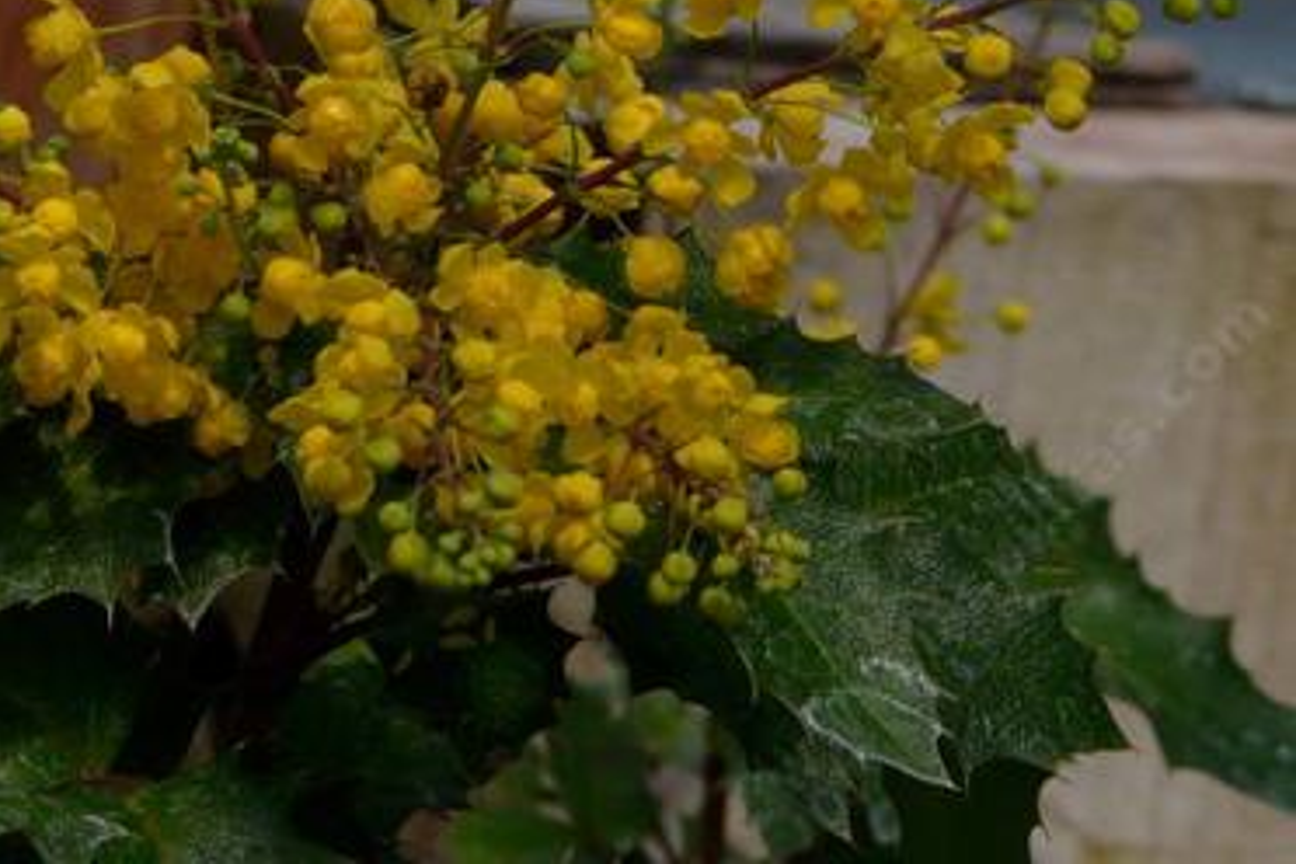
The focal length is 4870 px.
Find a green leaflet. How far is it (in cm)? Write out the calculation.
Location: (904, 562)
Edge pixels: (702, 263), (1043, 764)
Apparent size = √((1043 − 702)² + (764 − 263)²) = 606 px
Actual size ≈ 4.3 cm
Depth = focal length × actual size ÷ apparent size = 4870 × 4.3 ÷ 606 = 34.6 cm
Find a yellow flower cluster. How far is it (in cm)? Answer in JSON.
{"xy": [454, 193], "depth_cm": 33.6}
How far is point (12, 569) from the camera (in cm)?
33.7
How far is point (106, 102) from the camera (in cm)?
32.9
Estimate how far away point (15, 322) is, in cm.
33.5
